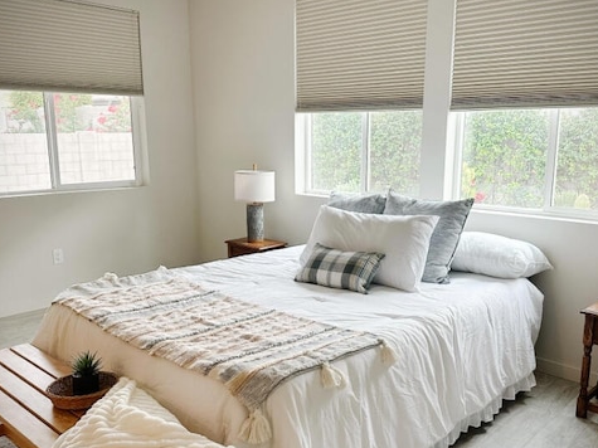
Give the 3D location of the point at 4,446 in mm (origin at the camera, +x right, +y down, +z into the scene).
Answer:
(-1336, 1009, 2467)

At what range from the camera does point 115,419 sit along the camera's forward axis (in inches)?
64.3

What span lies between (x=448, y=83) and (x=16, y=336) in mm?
3322

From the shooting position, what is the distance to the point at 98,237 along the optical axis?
4.69 m

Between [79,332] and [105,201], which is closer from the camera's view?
[79,332]

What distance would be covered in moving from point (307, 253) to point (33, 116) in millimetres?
2648

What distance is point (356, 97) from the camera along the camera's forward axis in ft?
12.9

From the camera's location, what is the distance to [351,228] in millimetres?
2948

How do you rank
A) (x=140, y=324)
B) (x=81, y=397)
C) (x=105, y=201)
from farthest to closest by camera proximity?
(x=105, y=201)
(x=140, y=324)
(x=81, y=397)

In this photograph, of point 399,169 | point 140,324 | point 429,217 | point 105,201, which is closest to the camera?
point 140,324

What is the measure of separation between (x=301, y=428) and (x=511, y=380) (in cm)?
149

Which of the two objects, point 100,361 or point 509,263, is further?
point 509,263

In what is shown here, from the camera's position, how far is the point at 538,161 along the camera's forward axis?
10.5ft

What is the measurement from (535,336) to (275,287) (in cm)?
148

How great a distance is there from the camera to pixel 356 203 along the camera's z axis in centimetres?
337

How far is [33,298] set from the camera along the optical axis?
4.34m

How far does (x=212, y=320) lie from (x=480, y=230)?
1859 mm

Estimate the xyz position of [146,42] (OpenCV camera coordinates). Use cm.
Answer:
(-132, -157, 484)

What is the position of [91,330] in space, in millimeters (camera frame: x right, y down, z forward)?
(-880, 452, 2317)

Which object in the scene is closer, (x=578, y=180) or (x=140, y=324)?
(x=140, y=324)

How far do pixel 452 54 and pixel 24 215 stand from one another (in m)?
3.32

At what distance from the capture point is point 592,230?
2.91m

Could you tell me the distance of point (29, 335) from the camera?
12.4ft
